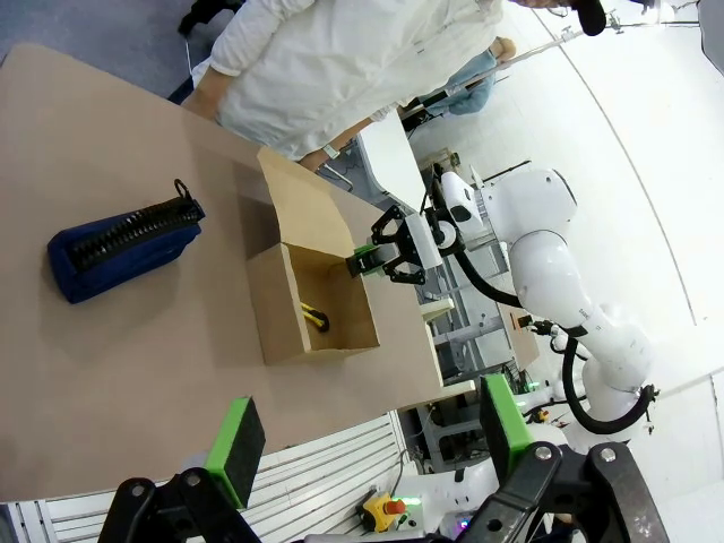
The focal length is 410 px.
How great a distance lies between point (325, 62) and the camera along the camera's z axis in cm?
68.9

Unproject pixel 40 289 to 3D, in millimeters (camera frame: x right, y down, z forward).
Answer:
(-359, 12, 355)

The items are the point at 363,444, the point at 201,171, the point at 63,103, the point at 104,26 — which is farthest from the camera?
the point at 104,26

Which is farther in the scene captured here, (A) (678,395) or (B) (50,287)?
(A) (678,395)

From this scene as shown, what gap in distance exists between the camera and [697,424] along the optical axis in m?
2.888

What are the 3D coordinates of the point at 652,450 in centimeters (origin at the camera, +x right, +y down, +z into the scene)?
(288.5, 172.8, 311.8)

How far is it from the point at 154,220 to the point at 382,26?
50.9cm

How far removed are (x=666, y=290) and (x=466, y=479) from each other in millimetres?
3678

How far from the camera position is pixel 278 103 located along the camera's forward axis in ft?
2.523

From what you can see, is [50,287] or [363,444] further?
[363,444]

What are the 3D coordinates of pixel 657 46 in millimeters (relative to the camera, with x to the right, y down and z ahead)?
(3434, -2696, 3332)

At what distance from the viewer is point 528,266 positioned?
0.549m

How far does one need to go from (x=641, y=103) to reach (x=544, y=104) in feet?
3.829

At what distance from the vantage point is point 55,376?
1.124 feet

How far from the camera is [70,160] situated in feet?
1.412

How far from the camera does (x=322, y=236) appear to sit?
29.90 inches

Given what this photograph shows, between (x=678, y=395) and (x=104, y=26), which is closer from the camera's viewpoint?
(x=104, y=26)

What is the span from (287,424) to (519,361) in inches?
86.39

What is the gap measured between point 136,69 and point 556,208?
1824 mm

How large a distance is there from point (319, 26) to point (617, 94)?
14.727ft

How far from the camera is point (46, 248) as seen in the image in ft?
1.229

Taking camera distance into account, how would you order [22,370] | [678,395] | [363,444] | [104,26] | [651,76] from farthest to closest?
[651,76] > [678,395] > [104,26] > [363,444] > [22,370]

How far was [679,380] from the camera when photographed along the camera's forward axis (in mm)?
3072
